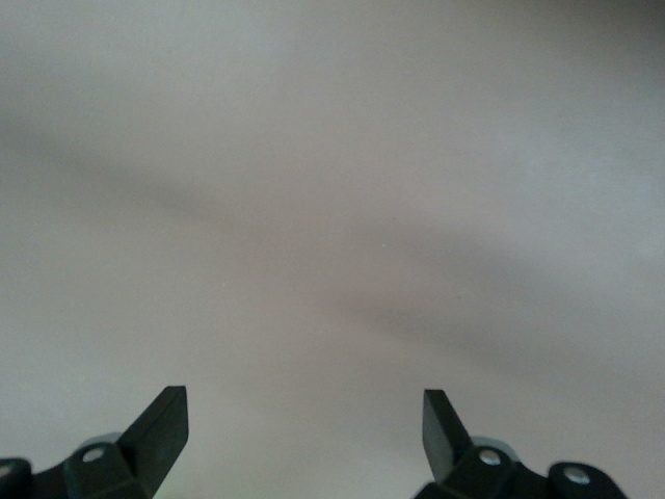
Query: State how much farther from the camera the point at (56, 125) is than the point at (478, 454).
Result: 0.325 meters.
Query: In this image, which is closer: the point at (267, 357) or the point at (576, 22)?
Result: The point at (576, 22).
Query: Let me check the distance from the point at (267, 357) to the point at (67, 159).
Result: 0.328 meters.
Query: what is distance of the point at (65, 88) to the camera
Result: 0.417 meters.
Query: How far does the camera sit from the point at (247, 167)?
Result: 0.442 meters.
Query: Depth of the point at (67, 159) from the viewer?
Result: 0.442 meters.
